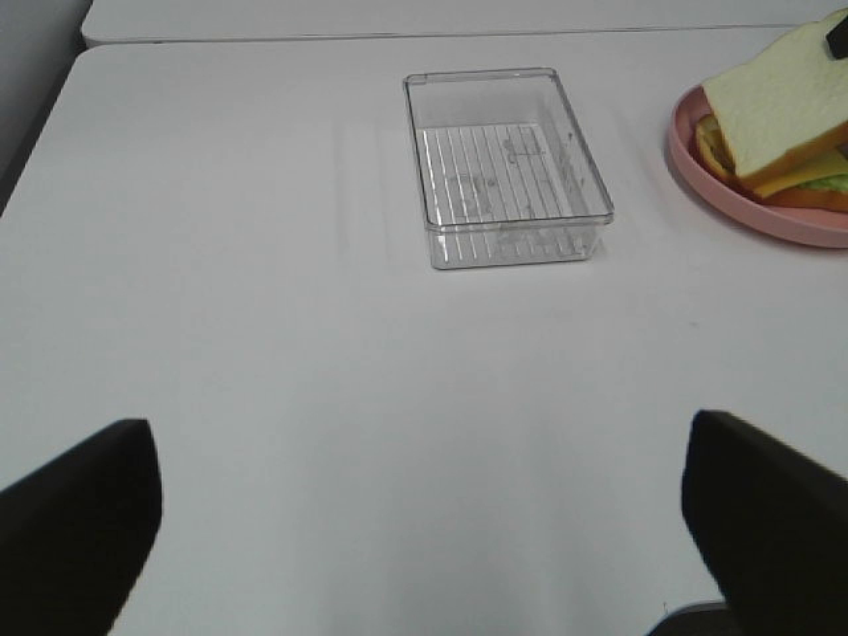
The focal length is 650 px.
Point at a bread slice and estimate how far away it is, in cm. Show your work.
Location: (778, 105)
Opposite edges: (768, 48), (822, 152)
Apparent span = sqrt((822 - 768)^2 + (152 - 48)^2) = 117 px
Real span ≈ 9.6 cm
Depth = focal length * real span / apparent span = 650 * 9.6 / 117 = 53.3 cm
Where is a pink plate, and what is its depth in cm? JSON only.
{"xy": [823, 228], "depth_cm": 48.4}
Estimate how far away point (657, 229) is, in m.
0.517
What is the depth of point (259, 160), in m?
0.562
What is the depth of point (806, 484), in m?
0.090
